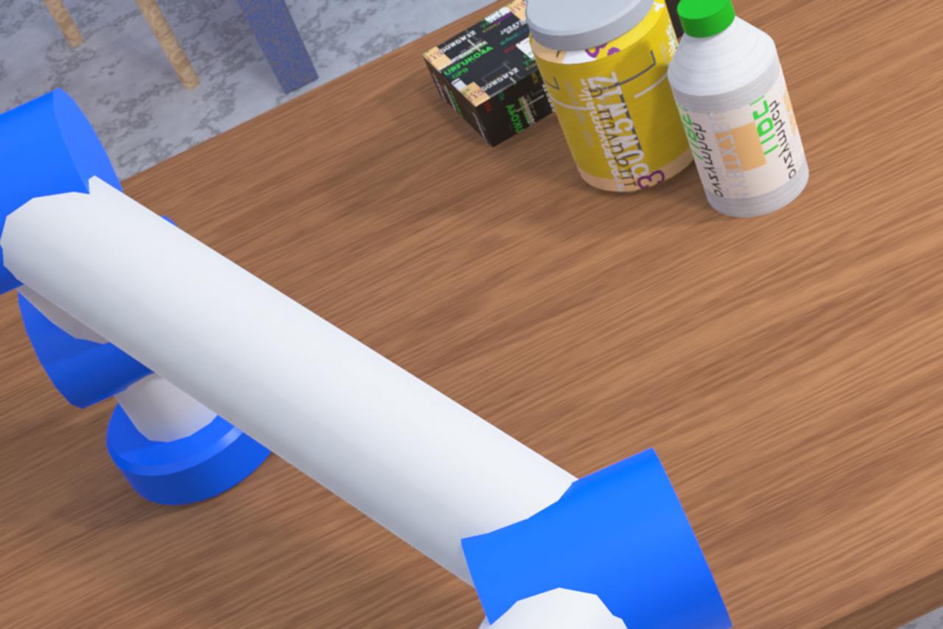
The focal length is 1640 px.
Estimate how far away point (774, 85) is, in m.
0.93
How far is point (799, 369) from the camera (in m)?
0.88
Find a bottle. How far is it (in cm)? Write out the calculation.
Position in the image: (736, 111)
Edge pixels: (681, 118), (786, 89)
Apparent span = √((786 - 681)² + (118 - 89)²) = 109 px
Actual span ≈ 6.1 cm
Depth = focal length · actual span / apparent span = 1640 · 6.1 / 109 = 91.8 cm
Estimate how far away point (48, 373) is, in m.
0.90
